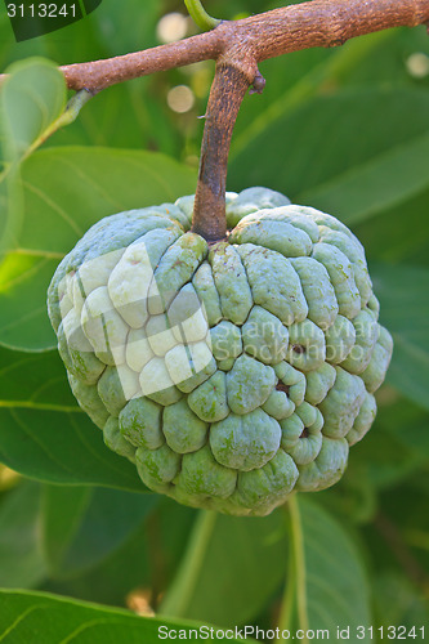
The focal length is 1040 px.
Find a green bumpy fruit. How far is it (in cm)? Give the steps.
Position in the image: (223, 348)
Edges: (58, 268), (372, 420)
Apparent size = sqrt((372 - 58)^2 + (420 - 268)^2) = 349 px
True size ≈ 8.2 cm
Distance from the camera = focal length * true size / apparent size = 1040 * 8.2 / 349 = 24.4 cm
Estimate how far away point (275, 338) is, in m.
0.237
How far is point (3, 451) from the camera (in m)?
0.279
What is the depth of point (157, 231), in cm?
24.9
